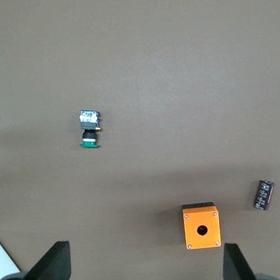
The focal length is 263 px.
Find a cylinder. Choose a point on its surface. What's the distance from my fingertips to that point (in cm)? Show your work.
Where the fingertips would meet: pixel (149, 249), depth ~ 16.4 cm
Cylinder: pixel (263, 194), depth ~ 57.3 cm
Forward = object depth - fingertip depth = 57.3 - 16.4 = 40.9 cm
Right of the fingertips ~ 22.4 cm
Down from the fingertips ~ 2.8 cm
Distance = sqrt(forward**2 + right**2 + down**2) = sqrt(40.9**2 + 22.4**2 + 2.8**2) = 46.7 cm
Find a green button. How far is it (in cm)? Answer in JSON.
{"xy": [90, 130], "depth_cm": 56.2}
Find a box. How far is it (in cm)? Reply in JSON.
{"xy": [201, 226], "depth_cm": 55.2}
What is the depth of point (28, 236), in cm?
61.5
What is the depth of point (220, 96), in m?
0.570
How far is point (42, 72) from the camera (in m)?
0.569
